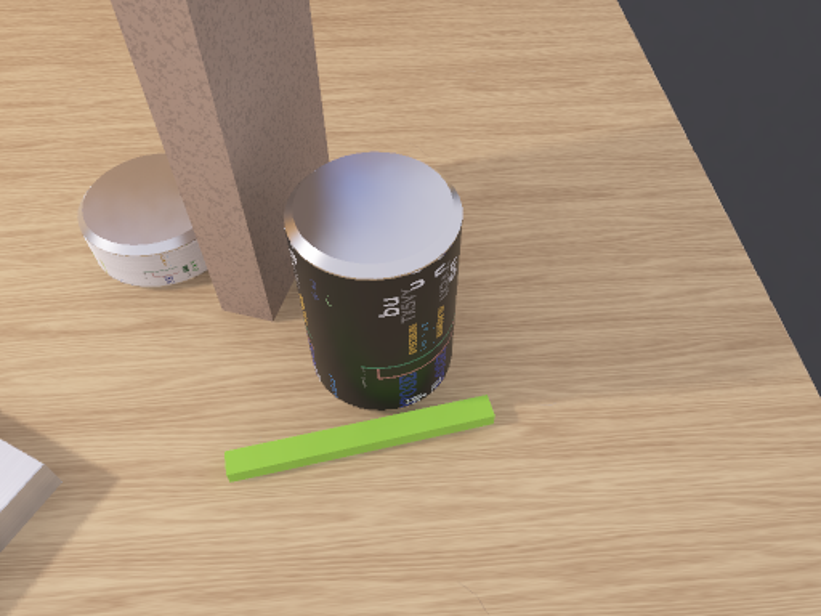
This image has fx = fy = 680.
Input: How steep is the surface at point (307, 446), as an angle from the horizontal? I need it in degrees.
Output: 0
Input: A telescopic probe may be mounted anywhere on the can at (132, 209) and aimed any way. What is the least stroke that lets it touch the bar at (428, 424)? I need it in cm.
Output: 11.7
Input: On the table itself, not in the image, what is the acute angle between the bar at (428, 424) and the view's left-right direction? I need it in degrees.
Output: 14
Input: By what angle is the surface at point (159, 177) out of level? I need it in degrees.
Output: 0
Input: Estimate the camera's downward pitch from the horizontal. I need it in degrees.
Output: 52
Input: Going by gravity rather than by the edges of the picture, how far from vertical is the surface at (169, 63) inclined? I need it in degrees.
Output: 0
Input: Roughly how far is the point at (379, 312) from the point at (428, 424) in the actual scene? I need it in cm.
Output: 8.1
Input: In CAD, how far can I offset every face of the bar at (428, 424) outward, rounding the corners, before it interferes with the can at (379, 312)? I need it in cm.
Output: 0.5
